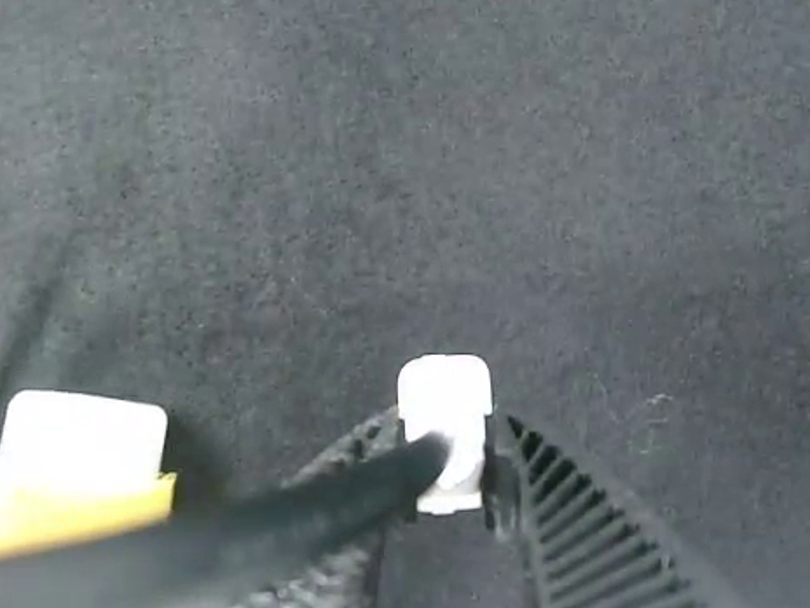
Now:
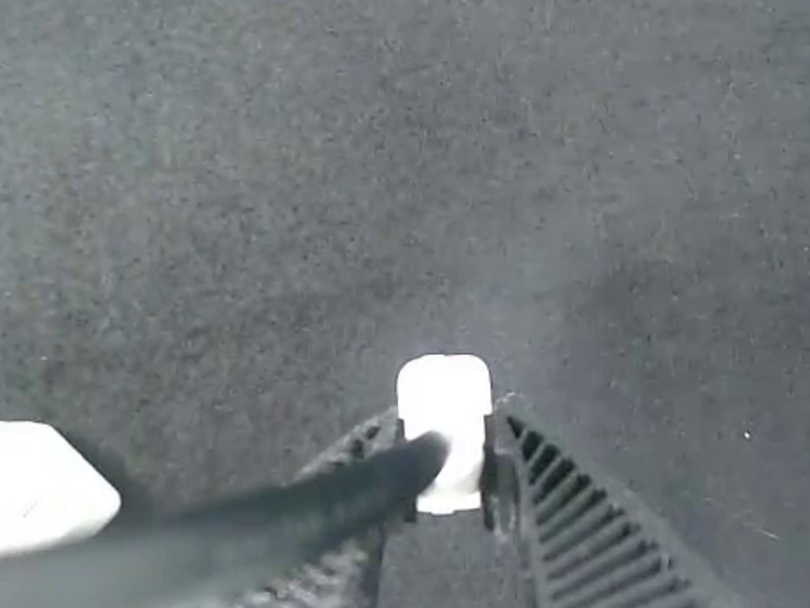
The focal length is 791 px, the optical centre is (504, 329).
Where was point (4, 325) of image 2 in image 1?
[164, 292]
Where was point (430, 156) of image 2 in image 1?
[589, 152]
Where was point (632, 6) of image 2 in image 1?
[807, 11]
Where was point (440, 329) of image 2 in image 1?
[589, 326]
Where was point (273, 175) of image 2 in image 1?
[431, 163]
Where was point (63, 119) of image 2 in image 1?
[231, 96]
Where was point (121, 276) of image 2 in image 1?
[279, 252]
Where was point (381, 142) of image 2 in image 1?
[540, 136]
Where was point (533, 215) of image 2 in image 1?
[691, 218]
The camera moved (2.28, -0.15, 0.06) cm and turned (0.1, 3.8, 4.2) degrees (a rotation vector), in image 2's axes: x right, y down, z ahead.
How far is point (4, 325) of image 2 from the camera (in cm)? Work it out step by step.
In image 1: (164, 292)
Lens distortion: small
Without the rotation = (164, 292) rotated by (-0.1, -3.8, -4.2) degrees = (98, 320)
Shift in x = 98 - 4 = 94 px
Pixels from centre = 98 - 504 = -406 px
Depth = (focal length · move right - pixels from centre · move ahead) / shift = (791 · 2.28 - (-406) · 0.06) / 94 = (1803.48 - (-24.36)) / 94 = 1827.84 / 94 = 19.4 cm
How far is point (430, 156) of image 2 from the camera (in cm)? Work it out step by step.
In image 1: (589, 152)
Lens distortion: small
Without the rotation = (589, 152) rotated by (-0.1, -3.8, -4.2) degrees = (523, 150)
Shift in x = 523 - 430 = 93 px
Pixels from centre = 523 - 504 = 19 px
Depth = (focal length · move right - pixels from centre · move ahead) / shift = (791 · 2.28 - 19 · 0.06) / 93 = (1803.48 - 1.14) / 93 = 1802.34 / 93 = 19.4 cm
